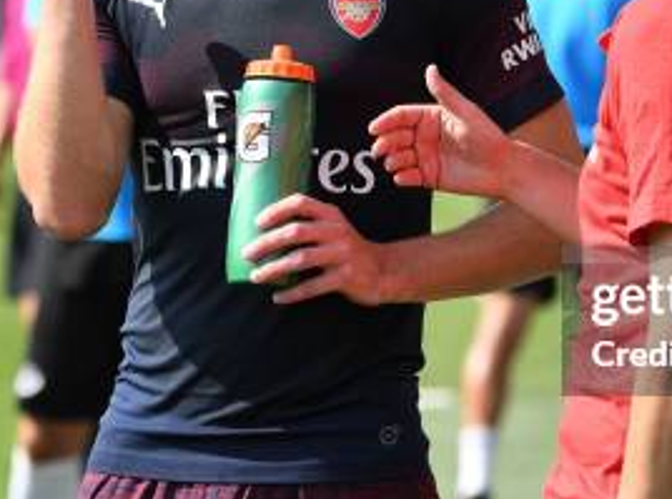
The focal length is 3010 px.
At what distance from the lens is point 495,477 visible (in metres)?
10.8

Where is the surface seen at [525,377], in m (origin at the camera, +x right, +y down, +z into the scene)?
(0.83, 0.56, 13.29)

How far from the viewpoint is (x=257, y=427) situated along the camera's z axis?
14.3 feet

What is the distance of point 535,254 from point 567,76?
483 cm

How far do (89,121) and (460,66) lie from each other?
21.9 inches

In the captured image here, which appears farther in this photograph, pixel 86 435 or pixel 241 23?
pixel 86 435

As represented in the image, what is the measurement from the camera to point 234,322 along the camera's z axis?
14.4 ft

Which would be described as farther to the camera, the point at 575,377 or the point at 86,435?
the point at 86,435

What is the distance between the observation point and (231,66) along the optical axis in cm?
437

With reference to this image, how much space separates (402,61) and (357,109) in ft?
0.32

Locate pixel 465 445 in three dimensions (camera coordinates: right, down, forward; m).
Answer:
(0.42, 0.63, 9.80)

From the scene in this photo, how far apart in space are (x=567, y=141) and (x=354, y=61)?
0.37 metres

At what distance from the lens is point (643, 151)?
3853mm

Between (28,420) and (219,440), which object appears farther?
(28,420)

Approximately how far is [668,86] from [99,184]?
0.98m

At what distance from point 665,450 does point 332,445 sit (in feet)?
2.18

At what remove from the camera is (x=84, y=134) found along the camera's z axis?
437 centimetres

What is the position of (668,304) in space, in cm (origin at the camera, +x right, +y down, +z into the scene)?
(43, 7, 385)

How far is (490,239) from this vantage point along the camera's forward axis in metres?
4.43

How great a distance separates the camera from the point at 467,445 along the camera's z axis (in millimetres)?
9797

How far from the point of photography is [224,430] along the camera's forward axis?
172 inches
